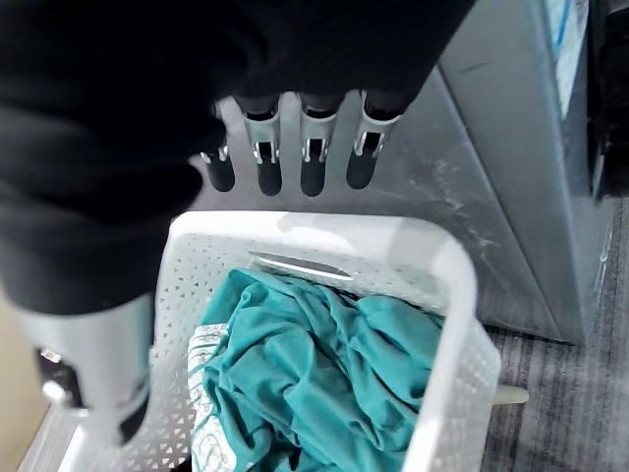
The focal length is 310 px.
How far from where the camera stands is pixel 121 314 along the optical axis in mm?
75

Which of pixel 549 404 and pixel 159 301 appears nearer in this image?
pixel 159 301

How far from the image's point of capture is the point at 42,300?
65mm

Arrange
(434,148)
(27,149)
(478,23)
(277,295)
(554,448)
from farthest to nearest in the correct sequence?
(554,448)
(277,295)
(434,148)
(478,23)
(27,149)

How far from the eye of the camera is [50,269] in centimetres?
6.1

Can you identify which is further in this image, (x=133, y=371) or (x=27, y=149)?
(x=133, y=371)

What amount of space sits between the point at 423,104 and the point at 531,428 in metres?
0.565

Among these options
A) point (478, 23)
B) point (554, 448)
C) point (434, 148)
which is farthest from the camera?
point (554, 448)

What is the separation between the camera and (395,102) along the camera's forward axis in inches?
3.62

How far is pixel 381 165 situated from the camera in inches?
7.55

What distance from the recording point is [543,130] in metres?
0.148

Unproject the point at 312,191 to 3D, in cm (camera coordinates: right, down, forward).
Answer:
(0.2, -3.3, 16.3)

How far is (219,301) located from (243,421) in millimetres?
127

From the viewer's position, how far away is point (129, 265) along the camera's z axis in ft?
0.228

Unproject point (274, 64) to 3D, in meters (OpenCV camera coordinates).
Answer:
(-0.007, -0.038, 0.062)

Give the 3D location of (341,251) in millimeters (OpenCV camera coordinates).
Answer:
(21, -2, 194)

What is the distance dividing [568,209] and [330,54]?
0.680 feet

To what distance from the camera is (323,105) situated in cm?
11.3

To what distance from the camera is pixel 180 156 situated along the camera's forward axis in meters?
0.062

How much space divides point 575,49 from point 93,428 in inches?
10.26

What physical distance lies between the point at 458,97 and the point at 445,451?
0.568 ft

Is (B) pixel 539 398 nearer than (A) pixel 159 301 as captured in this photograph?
No

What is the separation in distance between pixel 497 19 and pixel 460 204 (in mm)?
118
